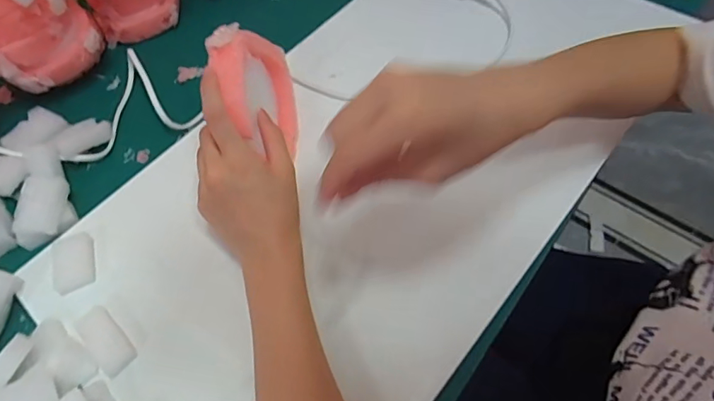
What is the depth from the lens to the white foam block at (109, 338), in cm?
34.5
